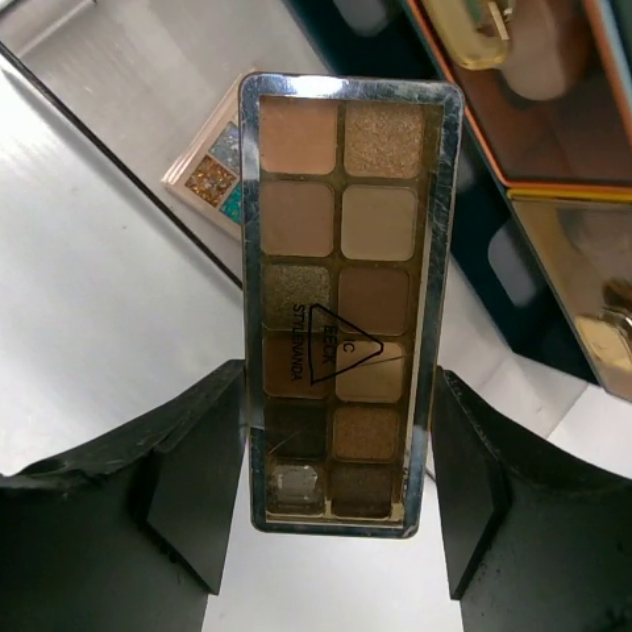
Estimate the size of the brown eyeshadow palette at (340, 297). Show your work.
Physical size ≈ 12.4 cm
Opposite edges: (329, 532), (352, 79)
Size in pixels = √((352 − 329)² + (532 − 79)²) = 454 px
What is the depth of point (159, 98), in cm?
23.2
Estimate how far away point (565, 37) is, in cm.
16.0
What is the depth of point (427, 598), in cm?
41.6
